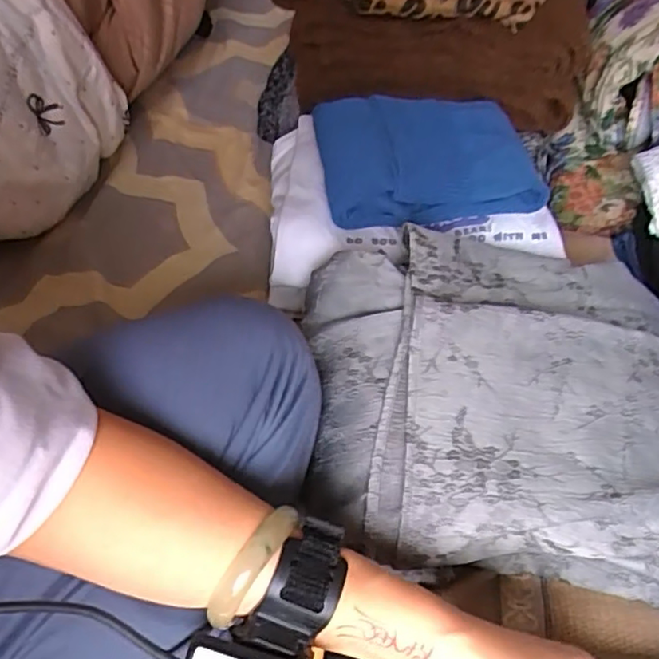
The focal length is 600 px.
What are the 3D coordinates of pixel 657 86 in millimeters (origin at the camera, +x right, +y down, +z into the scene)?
(320, -237, 589)

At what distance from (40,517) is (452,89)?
21.00 inches

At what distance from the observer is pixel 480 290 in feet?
1.455

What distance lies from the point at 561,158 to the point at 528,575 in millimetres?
453

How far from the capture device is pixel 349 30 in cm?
59.6

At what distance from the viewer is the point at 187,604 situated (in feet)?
1.000

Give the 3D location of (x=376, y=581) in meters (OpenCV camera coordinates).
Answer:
(0.024, 0.129, 0.308)

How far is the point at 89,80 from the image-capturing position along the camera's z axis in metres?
0.614

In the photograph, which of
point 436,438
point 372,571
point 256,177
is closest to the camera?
point 372,571

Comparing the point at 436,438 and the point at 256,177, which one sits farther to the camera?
the point at 256,177

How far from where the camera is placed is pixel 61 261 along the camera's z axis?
633 mm

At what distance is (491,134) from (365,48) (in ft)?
0.538

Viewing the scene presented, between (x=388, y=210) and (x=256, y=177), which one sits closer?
(x=388, y=210)

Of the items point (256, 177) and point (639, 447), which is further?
point (256, 177)

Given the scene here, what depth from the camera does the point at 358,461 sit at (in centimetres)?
38.8

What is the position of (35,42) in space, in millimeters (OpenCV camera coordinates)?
(-271, -264, 556)

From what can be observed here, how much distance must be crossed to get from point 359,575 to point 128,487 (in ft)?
0.406

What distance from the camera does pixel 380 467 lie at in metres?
0.377

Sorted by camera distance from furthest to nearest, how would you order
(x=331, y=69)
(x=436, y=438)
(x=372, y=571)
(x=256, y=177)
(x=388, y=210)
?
(x=256, y=177)
(x=331, y=69)
(x=388, y=210)
(x=436, y=438)
(x=372, y=571)

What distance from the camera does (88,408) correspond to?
0.978ft

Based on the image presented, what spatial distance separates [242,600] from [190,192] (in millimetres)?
499

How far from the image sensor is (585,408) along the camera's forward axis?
0.394 metres

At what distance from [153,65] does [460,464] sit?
0.592 metres
